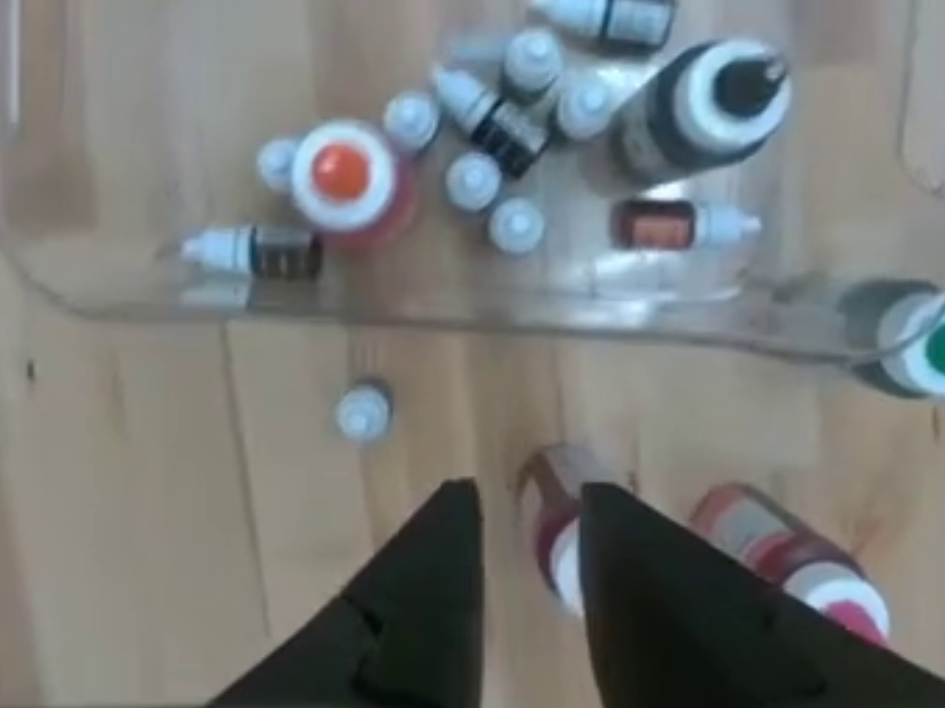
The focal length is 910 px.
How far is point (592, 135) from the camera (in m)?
0.302
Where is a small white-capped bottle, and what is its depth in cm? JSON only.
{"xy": [623, 18], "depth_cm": 30.6}
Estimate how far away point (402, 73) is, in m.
0.330
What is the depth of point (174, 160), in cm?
33.3
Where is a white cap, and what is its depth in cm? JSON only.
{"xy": [475, 177], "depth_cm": 29.3}
